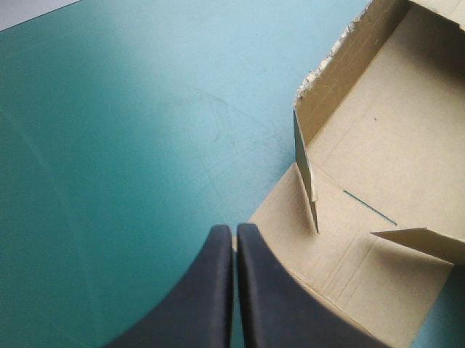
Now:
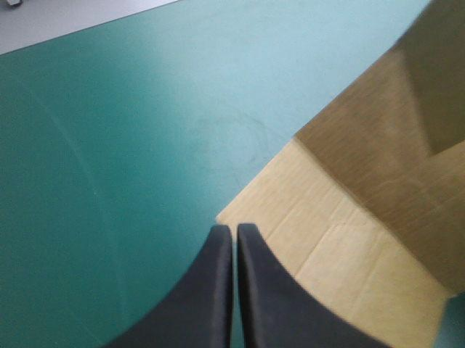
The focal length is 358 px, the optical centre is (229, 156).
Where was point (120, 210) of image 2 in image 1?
[84, 203]
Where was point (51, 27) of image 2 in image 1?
out of view
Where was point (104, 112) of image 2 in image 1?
[60, 103]
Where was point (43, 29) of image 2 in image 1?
out of view
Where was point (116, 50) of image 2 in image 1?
[68, 38]
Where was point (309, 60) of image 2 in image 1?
[268, 33]
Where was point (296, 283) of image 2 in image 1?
on the gripper
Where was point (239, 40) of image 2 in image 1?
[195, 17]
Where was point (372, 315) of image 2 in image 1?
[342, 282]
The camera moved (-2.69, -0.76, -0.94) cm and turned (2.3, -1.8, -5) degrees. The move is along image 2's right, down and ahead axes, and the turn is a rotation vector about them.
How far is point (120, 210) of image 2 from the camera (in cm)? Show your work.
In image 1: (84, 203)
Lens distortion: small
With the camera's turn undone = (84, 203) rotated by (-2.3, 1.8, 5) degrees = (92, 205)
Disparity in x = 92 − 120 = -28 px
Pixels from centre = 92 − 229 = -137 px
Depth = (focal length × move right − pixels from centre × move ahead) / disparity = (358 × (-2.69) − (-137) × (-0.94)) / (-28) = (-963.02 − 128.78) / (-28) = -1091.8 / (-28) = 39.0 cm
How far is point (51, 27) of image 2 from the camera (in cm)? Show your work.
In image 1: out of view, so can't triangulate
Estimated depth ≈ 53.3 cm
